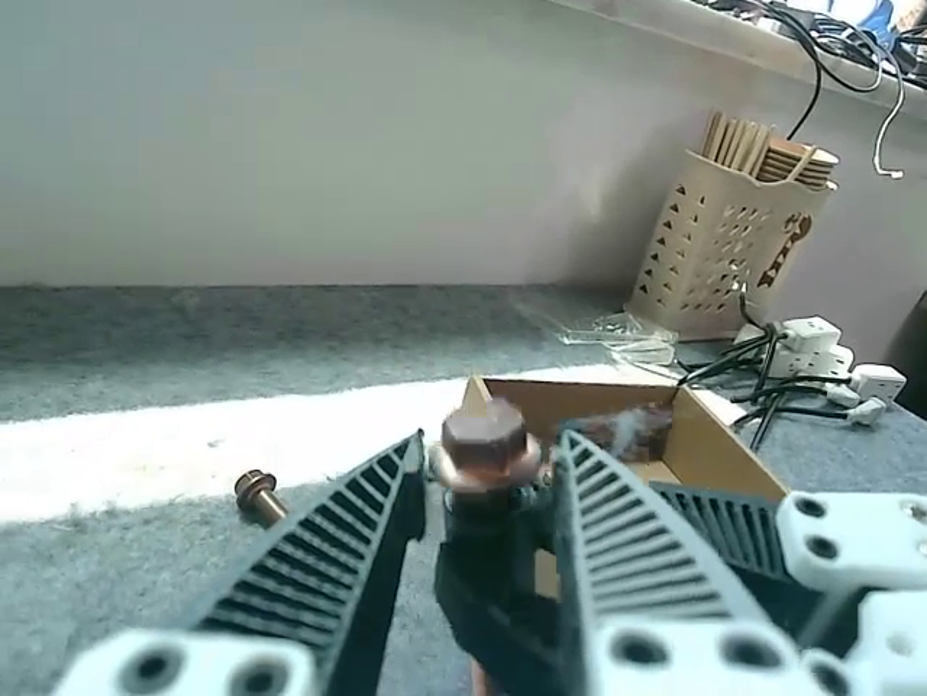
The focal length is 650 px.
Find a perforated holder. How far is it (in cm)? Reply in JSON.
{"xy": [729, 231], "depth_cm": 56.8}
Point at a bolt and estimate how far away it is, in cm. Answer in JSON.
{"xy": [255, 499], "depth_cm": 30.0}
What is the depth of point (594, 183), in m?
0.607
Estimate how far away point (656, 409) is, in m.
0.419
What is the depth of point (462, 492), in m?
0.126
